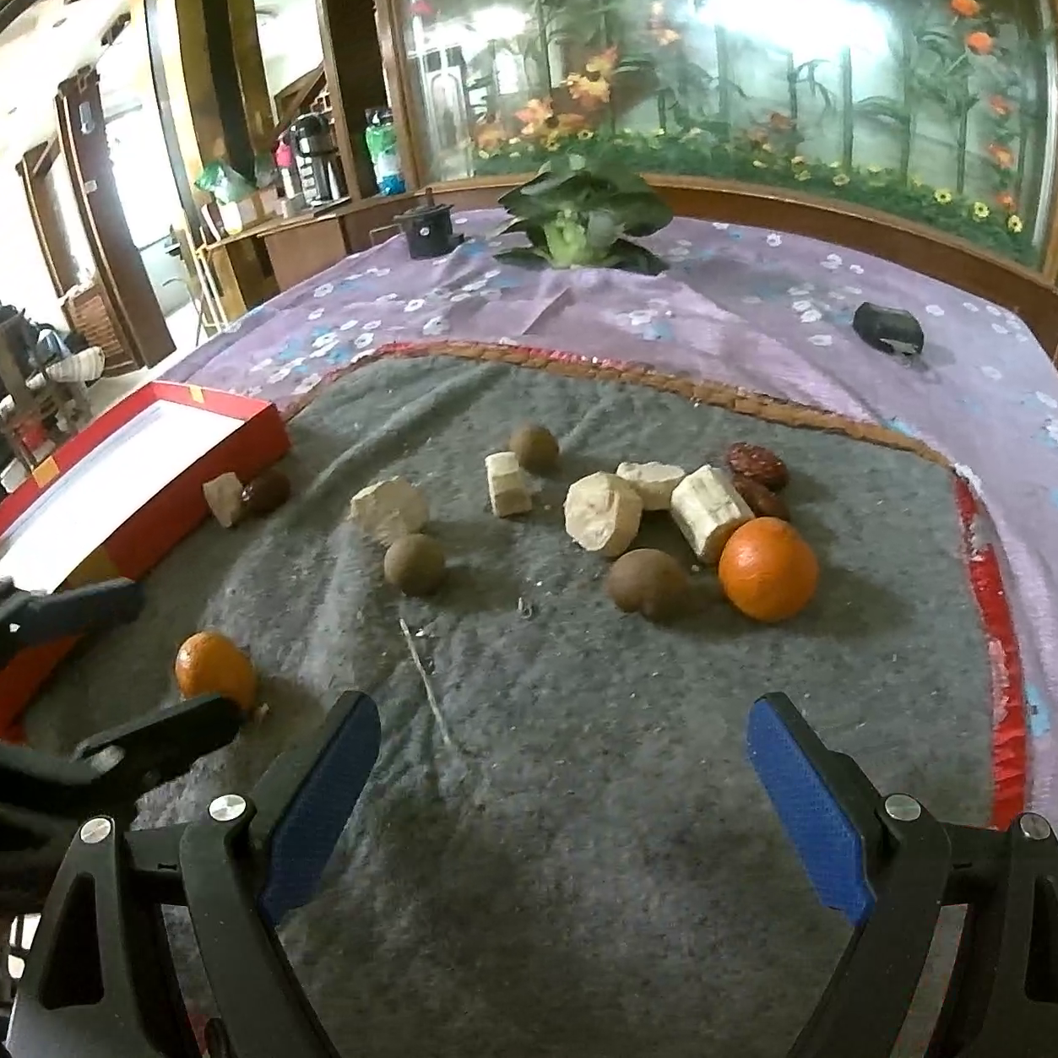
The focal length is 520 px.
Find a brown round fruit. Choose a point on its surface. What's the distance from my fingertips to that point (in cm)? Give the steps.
Where the fingertips would meet: pixel (560, 705), depth ≈ 12.9 cm
Brown round fruit: pixel (646, 583), depth ≈ 16.8 cm
Ahead = object depth − fingertip depth = 16.8 − 12.9 = 3.9 cm
Right of the fingertips ≈ 2.8 cm
Down from the fingertips ≈ -2.9 cm
Distance = √(ahead² + right² + down²) = √(3.9² + 2.8² + (-2.9)²) = 5.6 cm
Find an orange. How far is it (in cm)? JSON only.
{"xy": [768, 567], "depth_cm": 15.8}
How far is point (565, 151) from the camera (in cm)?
108.3
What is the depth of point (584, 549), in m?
0.204
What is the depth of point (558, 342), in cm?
31.9
